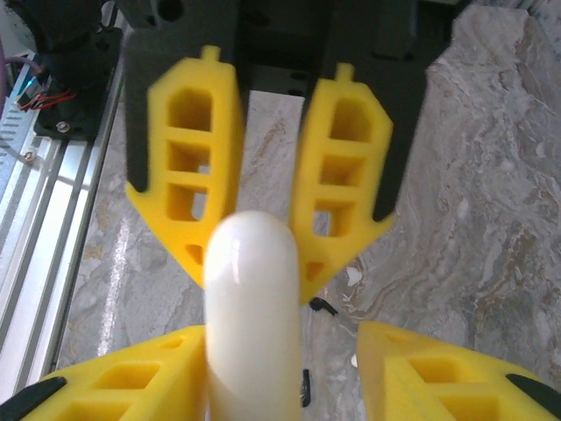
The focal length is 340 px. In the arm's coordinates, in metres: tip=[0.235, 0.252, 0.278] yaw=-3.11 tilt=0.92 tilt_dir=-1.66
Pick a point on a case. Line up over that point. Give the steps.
Case: at (252, 317)
Where the gripper would land: (285, 340)
Offset right in the picture ≈ -0.010 m
Offset up in the picture ≈ 0.002 m
Picture right, in the arm's axes = (cos(yaw), sin(yaw)) = (cos(-3.11), sin(-3.11)) = (-1.000, -0.032)
Picture up, in the arm's axes = (-sin(yaw), cos(yaw)) = (0.032, -1.000)
Move = offset right * picture right + offset up * picture up = -0.010 * (-1.000, -0.032) + 0.002 * (0.032, -1.000) = (0.010, -0.002) m
Goal = tip + move = (0.235, 0.252) + (0.010, -0.002) = (0.245, 0.250) m
Distance to move = sqrt(0.010^2 + (-0.002)^2) = 0.010 m
Lined up to begin with (within 0.02 m)? 0.010 < 0.02, so yes
